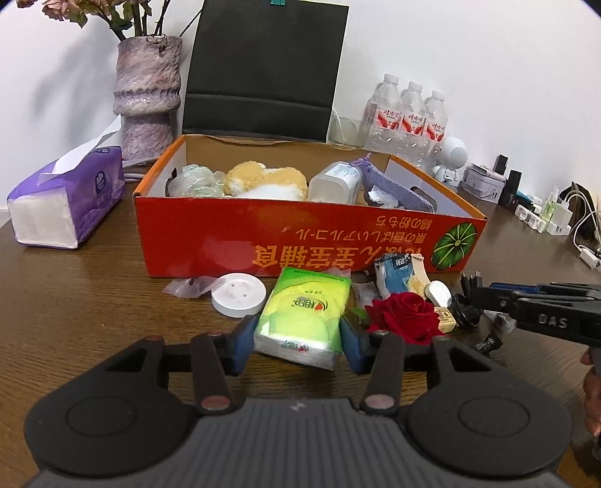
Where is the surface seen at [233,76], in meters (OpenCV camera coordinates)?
(-0.106, -0.287, 0.386)

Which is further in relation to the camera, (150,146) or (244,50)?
(150,146)

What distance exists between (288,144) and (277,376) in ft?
1.049

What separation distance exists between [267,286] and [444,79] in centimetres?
64.4

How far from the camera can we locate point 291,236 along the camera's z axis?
0.204 meters

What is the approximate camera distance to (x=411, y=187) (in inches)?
14.79

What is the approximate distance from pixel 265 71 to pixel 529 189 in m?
0.906

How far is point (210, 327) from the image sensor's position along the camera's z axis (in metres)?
0.174

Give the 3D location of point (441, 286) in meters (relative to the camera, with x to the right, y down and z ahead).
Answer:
(0.126, 0.030, 0.225)

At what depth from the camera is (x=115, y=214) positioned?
0.899 feet

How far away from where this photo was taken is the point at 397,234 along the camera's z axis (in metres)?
0.225

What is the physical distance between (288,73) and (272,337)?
0.423m

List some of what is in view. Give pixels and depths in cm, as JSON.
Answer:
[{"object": "orange cardboard box", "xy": [233, 232], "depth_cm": 19.3}, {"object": "blue snack packet", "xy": [398, 274], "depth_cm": 22.2}, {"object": "white speaker", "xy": [451, 157], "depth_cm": 55.6}, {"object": "white disc", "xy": [239, 300], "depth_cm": 18.8}, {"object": "vase", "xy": [148, 94], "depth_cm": 36.6}, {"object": "purple tissue pack", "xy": [63, 202], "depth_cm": 18.1}]

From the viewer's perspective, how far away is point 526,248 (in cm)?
40.0

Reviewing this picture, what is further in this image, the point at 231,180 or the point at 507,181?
the point at 507,181

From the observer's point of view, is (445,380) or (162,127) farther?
(162,127)

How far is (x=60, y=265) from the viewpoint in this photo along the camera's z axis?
0.189 m

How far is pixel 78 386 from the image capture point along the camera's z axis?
52 millimetres
